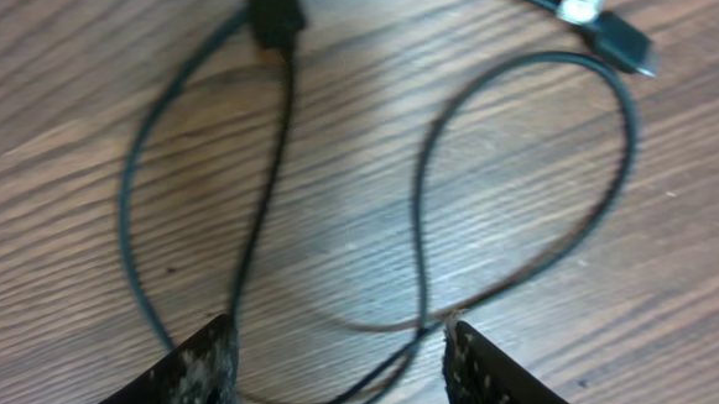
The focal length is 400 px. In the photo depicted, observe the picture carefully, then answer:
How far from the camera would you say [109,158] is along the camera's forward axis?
0.139 m

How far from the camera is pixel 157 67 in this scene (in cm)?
12.9

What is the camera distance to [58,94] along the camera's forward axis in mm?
130

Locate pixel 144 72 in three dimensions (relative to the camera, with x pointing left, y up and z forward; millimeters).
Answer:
(71, 43, 129)

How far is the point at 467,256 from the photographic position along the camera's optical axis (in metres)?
0.166

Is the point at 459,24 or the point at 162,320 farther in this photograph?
the point at 162,320

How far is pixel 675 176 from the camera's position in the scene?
161 mm

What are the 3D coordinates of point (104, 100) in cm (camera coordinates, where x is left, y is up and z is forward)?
(8.6, 3.4, 13.2)

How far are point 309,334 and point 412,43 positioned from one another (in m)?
0.124

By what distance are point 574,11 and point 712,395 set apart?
0.210 meters

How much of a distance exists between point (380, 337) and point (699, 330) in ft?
0.493

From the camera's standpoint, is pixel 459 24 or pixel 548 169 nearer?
pixel 459 24

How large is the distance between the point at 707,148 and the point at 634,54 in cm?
5.7

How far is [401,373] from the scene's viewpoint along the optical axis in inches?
7.36

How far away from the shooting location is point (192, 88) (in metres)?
0.132

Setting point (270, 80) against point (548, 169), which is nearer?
point (270, 80)

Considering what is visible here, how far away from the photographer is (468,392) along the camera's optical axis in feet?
0.261

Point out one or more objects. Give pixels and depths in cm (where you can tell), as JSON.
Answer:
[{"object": "black plug", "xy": [624, 43], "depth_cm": 13.2}, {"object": "looped cable", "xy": [420, 220]}]
